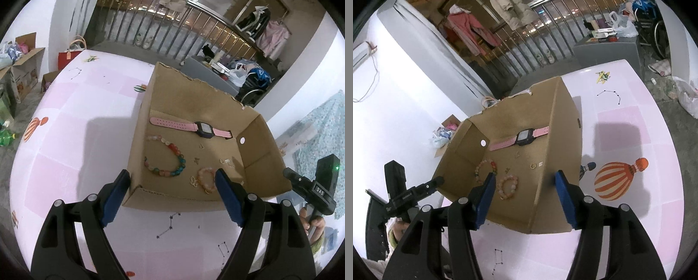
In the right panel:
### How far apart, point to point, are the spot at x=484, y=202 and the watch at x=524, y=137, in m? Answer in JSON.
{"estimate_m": 0.235}

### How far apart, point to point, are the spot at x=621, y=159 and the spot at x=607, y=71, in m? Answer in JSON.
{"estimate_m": 0.291}

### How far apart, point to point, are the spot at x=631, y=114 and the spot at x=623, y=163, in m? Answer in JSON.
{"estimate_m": 0.108}

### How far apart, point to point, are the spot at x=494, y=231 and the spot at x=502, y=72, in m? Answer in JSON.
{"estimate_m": 2.558}

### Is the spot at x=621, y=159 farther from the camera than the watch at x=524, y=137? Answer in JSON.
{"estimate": false}

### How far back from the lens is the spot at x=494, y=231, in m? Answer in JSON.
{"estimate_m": 0.219}

